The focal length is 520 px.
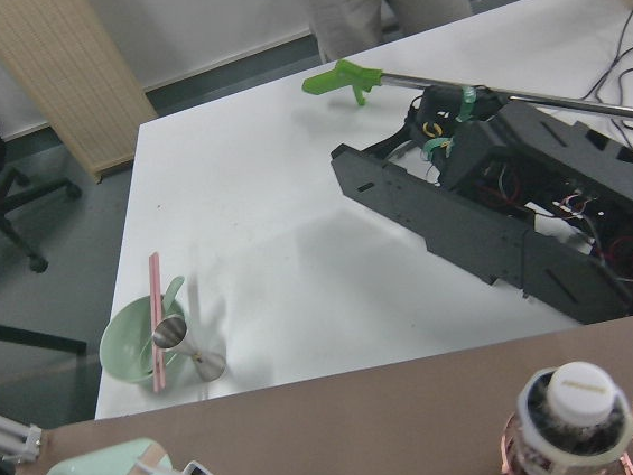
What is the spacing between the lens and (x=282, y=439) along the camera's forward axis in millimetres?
538

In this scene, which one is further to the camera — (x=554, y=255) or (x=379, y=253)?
(x=379, y=253)

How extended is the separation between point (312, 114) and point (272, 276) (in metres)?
0.332

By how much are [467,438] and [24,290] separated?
1828mm

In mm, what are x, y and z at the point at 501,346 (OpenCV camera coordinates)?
(189, 112, 532)

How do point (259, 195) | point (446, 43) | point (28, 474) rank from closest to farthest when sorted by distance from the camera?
point (28, 474) < point (259, 195) < point (446, 43)

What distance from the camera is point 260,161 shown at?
917 mm

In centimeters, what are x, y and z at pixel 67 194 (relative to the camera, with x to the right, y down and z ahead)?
(-99.2, -17.2, 207.1)

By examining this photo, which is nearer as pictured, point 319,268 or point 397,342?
point 397,342

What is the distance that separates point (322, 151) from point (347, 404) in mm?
467

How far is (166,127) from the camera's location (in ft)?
3.462

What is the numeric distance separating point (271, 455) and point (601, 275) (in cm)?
37.4

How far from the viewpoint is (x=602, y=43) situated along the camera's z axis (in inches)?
33.42

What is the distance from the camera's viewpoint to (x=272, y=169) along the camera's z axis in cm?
89.4

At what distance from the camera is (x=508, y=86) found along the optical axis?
2.804 feet

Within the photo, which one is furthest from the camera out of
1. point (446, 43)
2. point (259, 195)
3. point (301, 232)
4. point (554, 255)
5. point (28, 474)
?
point (446, 43)

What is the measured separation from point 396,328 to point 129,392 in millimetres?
379

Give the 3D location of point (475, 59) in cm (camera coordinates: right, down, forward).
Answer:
(27.4, -30.6, 90.8)

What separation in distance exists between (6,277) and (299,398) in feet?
5.850

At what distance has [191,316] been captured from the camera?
30.37 inches

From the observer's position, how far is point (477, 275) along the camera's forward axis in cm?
63.6

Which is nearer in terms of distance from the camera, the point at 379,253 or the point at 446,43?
the point at 379,253

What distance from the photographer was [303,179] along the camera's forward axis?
0.861 metres
